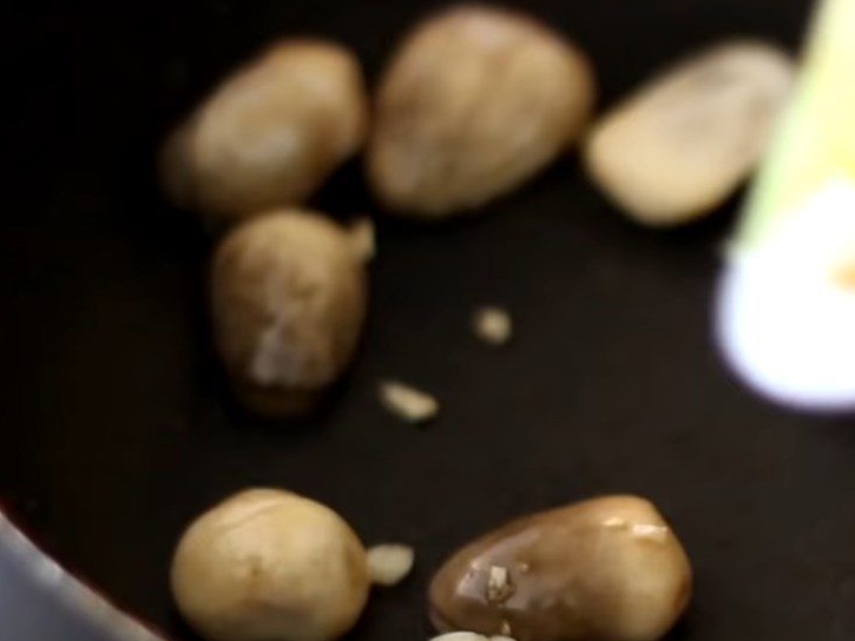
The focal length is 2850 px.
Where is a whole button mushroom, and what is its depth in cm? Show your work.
Pixel: (569, 579)
Opposite edges: (429, 595), (689, 564)
Size in the image = sqrt((689 - 429)**2 + (595 - 564)**2) = 262 px
True size ~ 3.6 cm
Depth = focal length * true size / size in the image = 2850 * 3.6 / 262 = 39.2 cm
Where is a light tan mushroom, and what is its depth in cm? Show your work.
Pixel: (269, 131)
Opposite edges: (172, 199), (359, 67)
Size in the image = sqrt((359 - 172)**2 + (199 - 67)**2) = 229 px
True size ~ 3.6 cm
Depth = focal length * true size / size in the image = 2850 * 3.6 / 229 = 44.8 cm
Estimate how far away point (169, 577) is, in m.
0.403
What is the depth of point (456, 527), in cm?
41.1
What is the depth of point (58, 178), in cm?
43.3
